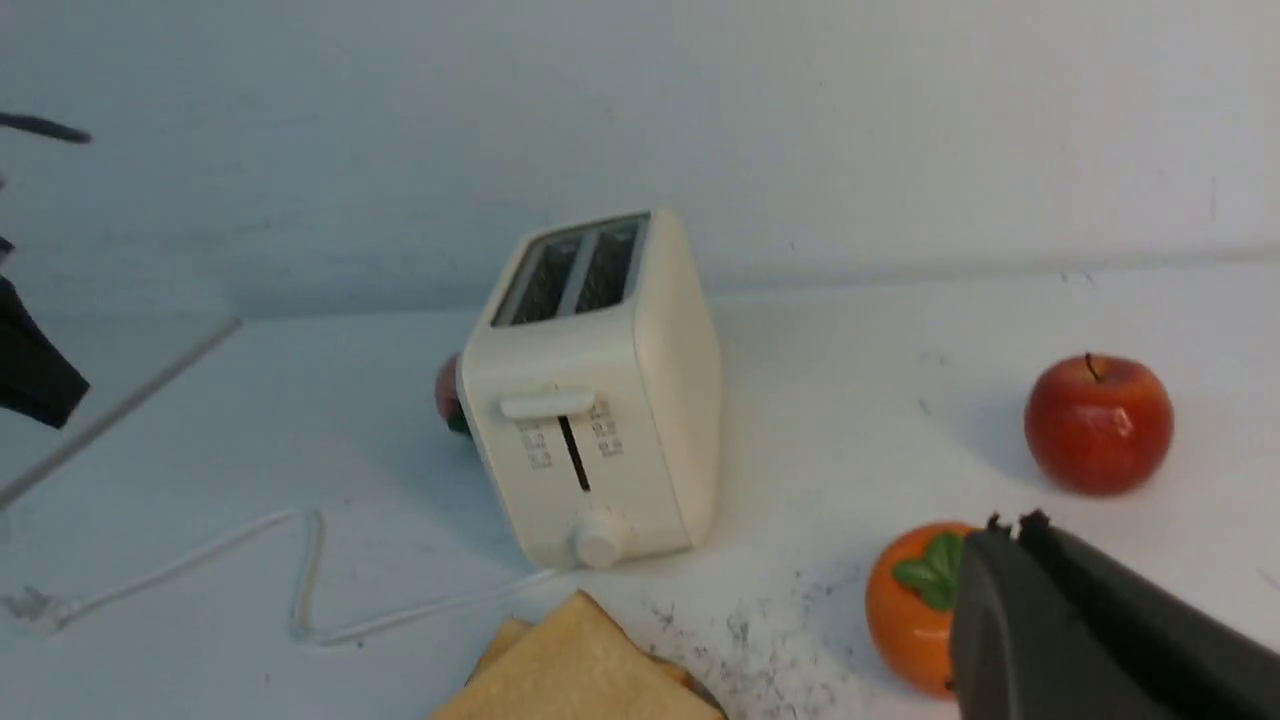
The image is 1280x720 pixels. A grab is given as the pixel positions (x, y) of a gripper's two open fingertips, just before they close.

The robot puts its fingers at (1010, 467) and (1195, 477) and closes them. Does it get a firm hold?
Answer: No

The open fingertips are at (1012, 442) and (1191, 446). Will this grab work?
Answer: No

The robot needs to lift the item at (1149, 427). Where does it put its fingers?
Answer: [[1013, 422], [1187, 422]]

